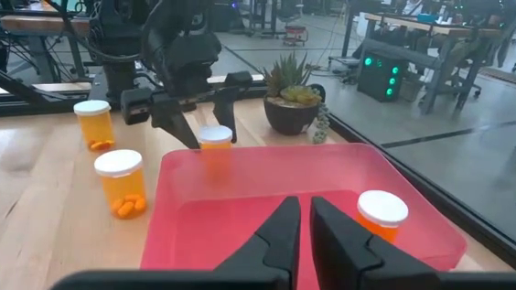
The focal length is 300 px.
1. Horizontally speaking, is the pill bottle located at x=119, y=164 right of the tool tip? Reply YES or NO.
NO
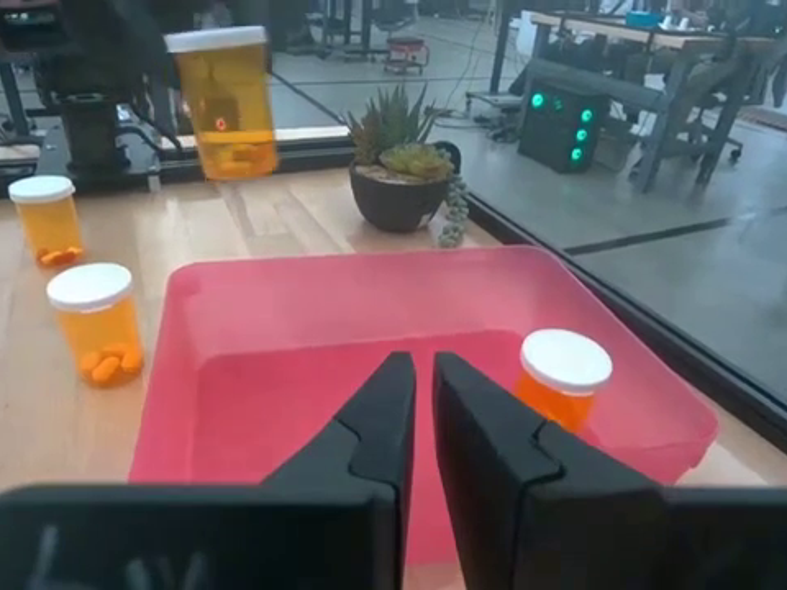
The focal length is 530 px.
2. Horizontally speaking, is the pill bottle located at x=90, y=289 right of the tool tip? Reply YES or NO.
NO
